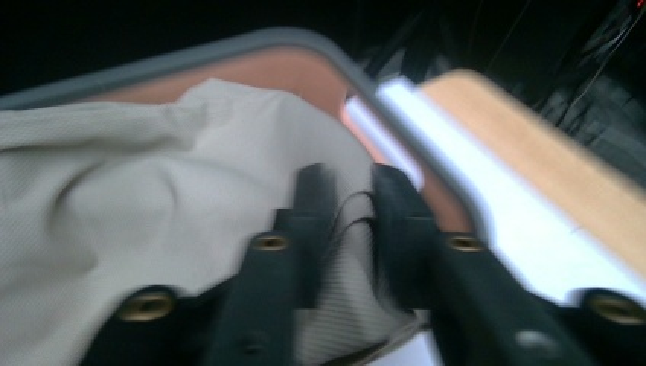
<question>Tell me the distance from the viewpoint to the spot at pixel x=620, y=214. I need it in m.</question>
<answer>0.271</answer>
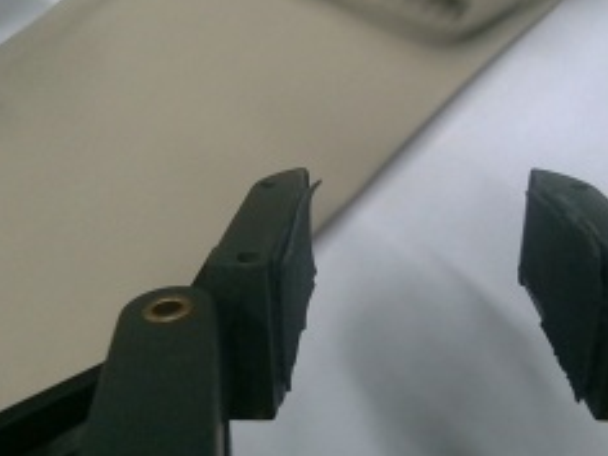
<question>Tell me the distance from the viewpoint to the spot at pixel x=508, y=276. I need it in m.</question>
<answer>0.117</answer>
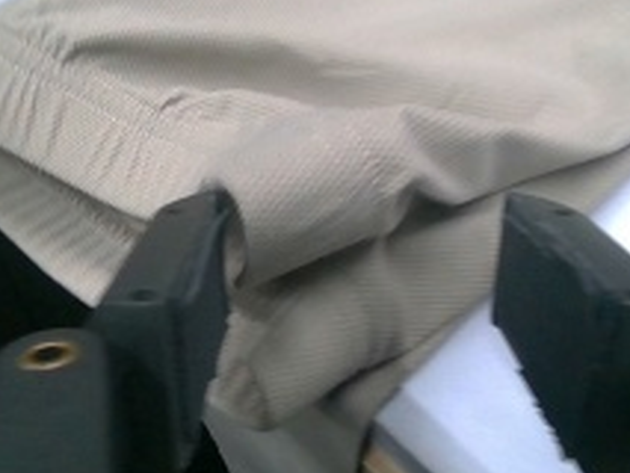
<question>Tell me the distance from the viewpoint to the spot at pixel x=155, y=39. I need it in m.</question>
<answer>0.163</answer>
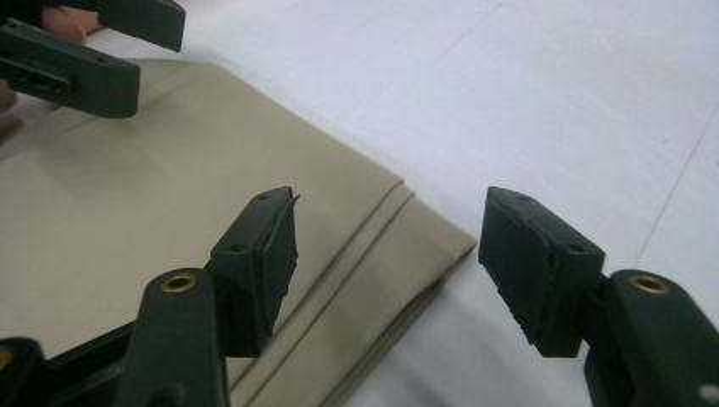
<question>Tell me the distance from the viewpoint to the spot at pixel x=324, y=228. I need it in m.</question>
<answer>0.135</answer>
